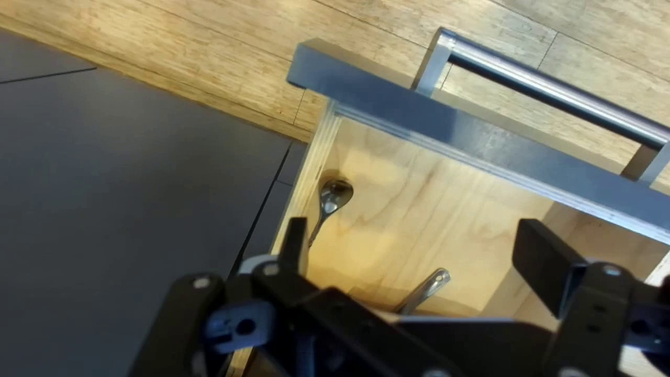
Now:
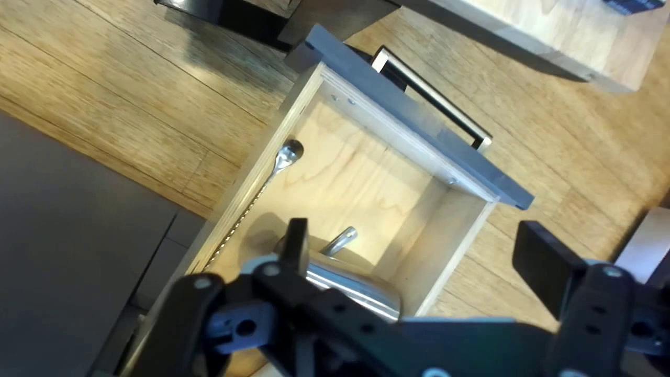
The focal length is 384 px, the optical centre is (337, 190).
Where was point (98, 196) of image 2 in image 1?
[203, 145]
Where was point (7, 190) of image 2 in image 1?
[106, 156]
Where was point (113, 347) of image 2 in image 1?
hidden
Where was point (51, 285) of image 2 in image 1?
[142, 266]
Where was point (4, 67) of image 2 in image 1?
[103, 24]
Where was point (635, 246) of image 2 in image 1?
out of view
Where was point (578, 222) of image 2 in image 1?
out of view
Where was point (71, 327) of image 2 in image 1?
hidden
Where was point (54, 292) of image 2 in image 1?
[145, 275]
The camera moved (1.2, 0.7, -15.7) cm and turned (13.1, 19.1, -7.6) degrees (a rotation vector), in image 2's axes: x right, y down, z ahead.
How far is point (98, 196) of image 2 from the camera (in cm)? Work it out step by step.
In image 1: (203, 145)
Lens distortion: small
Corrected for the turn = (203, 145) rotated by (-13.1, -19.1, 7.6) degrees = (38, 203)
Shift in x = 38 - 98 = -60 px
Pixels from centre = 38 - 337 = -299 px
Depth = (focal length * move right - pixels from centre * move ahead) / shift = (384 * 1.2 - (-299) * (-15.7)) / (-60) = (460.8 - 4694.3) / (-60) = -4233.5 / (-60) = 70.6 cm
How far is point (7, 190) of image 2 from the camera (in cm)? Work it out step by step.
In image 1: (106, 156)
Lens distortion: small
Corrected for the turn = (106, 156) rotated by (-13.1, -19.1, 7.6) degrees = (-117, 197)
Shift in x = -117 - 7 = -124 px
Pixels from centre = -117 - 337 = -454 px
Depth = (focal length * move right - pixels from centre * move ahead) / shift = (384 * 1.2 - (-454) * (-15.7)) / (-124) = (460.8 - 7127.8) / (-124) = -6667 / (-124) = 53.8 cm
